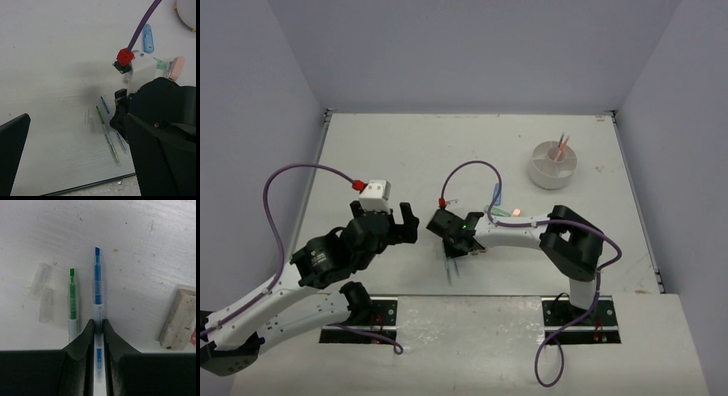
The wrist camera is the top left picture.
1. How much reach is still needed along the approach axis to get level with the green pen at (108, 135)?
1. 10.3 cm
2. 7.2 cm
1
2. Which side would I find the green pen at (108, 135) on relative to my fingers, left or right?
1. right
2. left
1
